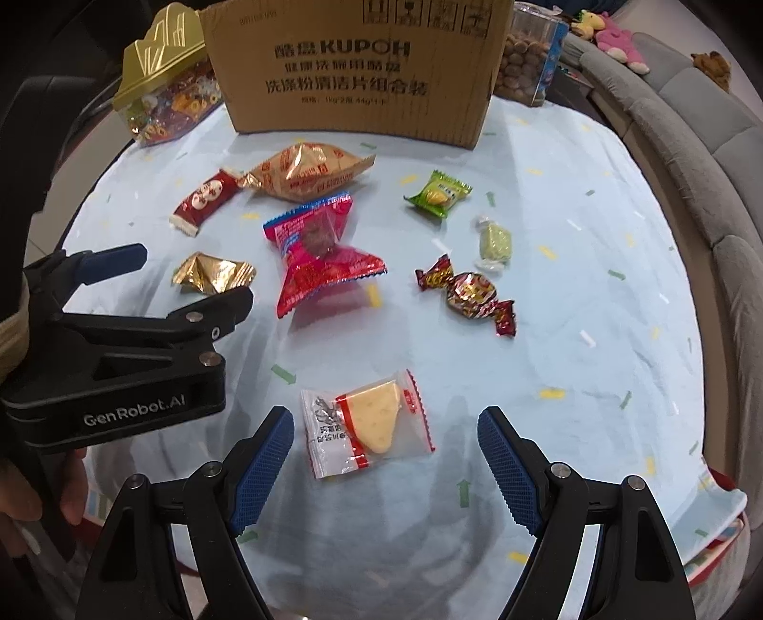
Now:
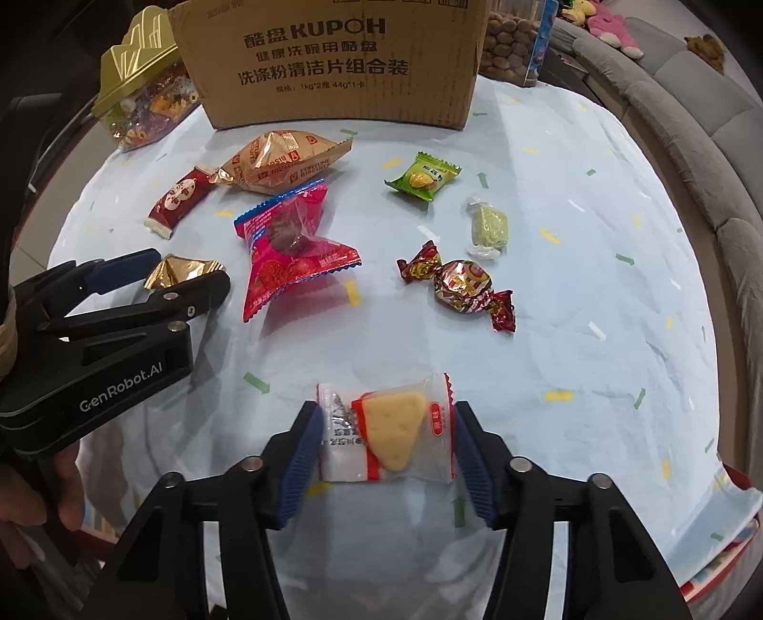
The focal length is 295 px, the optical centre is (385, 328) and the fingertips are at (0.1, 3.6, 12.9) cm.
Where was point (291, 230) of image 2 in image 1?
[322, 237]
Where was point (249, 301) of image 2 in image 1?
[283, 300]
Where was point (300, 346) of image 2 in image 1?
[325, 343]
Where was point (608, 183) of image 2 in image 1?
[605, 203]
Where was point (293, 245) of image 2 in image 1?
[326, 251]
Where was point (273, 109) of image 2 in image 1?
[297, 118]
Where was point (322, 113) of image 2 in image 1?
[343, 126]
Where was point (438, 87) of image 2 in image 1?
[454, 111]
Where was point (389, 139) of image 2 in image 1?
[406, 155]
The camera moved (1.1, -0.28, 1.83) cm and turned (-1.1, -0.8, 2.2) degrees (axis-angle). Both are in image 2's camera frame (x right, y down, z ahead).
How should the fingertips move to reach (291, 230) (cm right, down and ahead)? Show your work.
Same point in image 1: (322, 237)
Lens distortion: too large to triangulate
Depth ~ 12.1 cm
Right of the camera ~ -4.2 cm
Down from the camera ~ -4.3 cm
Offset = (right, down, depth) - fingertips = (-4.2, -4.3, 12.1) - (0.1, 3.6, 12.9) = (-4.3, -7.9, -0.8) cm
Would closing now pinch that exact spot? no
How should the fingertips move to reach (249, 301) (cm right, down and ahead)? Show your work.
Same point in image 1: (283, 300)
Lens distortion: too large to triangulate
Depth ~ 11.7 cm
Right of the camera ~ -5.9 cm
Down from the camera ~ -1.2 cm
Offset = (right, down, depth) - fingertips = (-5.9, -1.2, 11.7) - (0.1, 3.6, 12.9) = (-6.0, -4.8, -1.2) cm
Would closing now pinch that exact spot? no
